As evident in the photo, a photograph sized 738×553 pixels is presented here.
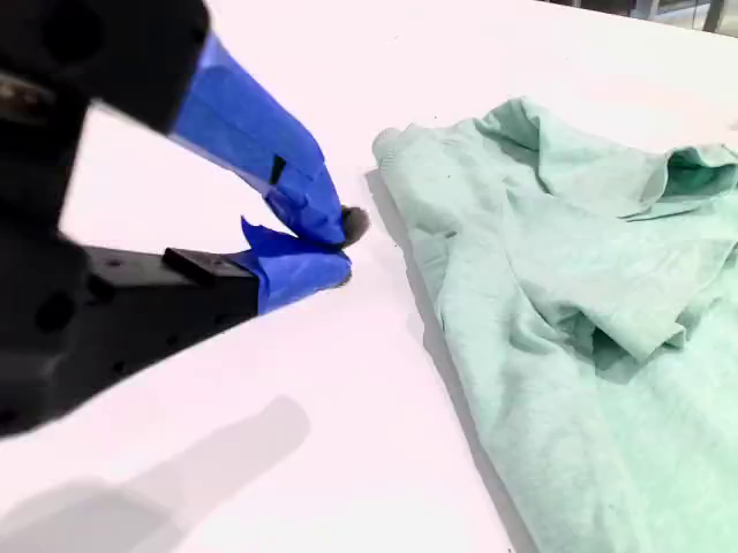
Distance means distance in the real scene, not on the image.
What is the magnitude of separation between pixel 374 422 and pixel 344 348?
0.03 metres

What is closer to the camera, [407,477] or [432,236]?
[407,477]

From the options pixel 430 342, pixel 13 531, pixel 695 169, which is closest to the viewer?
pixel 13 531

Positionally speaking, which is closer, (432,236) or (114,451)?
(114,451)

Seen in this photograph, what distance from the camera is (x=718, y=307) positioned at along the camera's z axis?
15.8cm

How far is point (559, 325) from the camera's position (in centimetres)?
14.6

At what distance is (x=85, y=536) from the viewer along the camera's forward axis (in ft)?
0.38

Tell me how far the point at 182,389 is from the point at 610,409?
0.12 m

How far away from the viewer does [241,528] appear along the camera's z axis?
0.12 m

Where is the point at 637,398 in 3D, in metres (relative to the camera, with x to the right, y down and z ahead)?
(0.062, 0.037, 0.129)

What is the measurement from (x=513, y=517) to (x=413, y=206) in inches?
4.93

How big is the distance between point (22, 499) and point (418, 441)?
0.317ft

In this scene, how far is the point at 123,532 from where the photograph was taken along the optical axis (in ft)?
0.38

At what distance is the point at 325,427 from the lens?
0.448ft

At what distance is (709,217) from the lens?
0.20 m

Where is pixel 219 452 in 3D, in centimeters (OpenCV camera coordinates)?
(-4.6, 5.4, 13.2)

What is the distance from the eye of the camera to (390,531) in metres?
0.11

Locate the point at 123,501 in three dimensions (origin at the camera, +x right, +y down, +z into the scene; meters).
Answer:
(-0.065, 0.062, 0.122)

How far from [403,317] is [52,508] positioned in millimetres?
108

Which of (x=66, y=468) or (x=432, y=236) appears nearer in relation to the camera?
(x=66, y=468)

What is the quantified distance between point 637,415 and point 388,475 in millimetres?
64

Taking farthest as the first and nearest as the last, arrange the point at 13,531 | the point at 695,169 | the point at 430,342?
the point at 695,169
the point at 430,342
the point at 13,531

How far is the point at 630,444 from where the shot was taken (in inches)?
4.70
